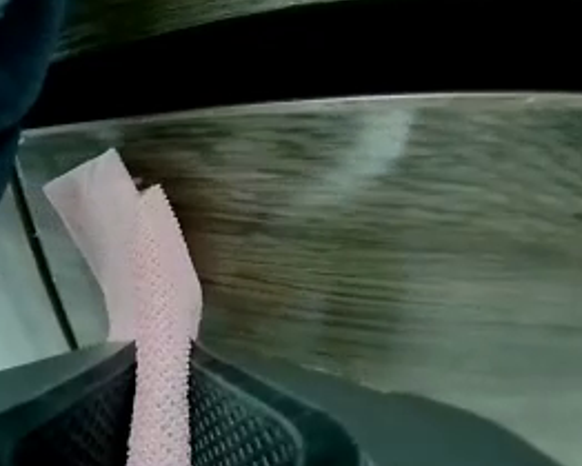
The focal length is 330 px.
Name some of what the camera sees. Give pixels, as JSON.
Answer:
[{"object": "thin pink cloth", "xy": [156, 278]}, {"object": "brown wood-grain cabinet door", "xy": [492, 251]}]

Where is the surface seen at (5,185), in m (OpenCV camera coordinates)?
(-0.084, -0.012, 0.076)

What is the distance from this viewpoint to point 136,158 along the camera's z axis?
109 millimetres

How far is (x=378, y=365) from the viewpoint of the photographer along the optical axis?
132 millimetres

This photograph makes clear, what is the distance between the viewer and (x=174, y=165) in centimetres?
10.6

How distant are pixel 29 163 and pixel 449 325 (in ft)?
0.59

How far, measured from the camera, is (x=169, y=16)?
7.8 centimetres

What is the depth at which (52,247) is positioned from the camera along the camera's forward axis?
0.14 m

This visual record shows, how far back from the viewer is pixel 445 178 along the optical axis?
0.10 meters

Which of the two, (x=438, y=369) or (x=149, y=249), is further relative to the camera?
(x=438, y=369)

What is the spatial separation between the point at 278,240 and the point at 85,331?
135 mm

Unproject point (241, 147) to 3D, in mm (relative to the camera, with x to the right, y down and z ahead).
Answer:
(-14, -26, 100)

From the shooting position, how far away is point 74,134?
0.11 metres

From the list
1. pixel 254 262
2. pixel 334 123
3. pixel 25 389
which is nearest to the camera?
pixel 25 389

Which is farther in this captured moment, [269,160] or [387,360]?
[387,360]

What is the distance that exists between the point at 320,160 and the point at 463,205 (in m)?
0.04

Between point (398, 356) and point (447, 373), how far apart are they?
2.1 cm

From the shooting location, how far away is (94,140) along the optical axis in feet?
0.35
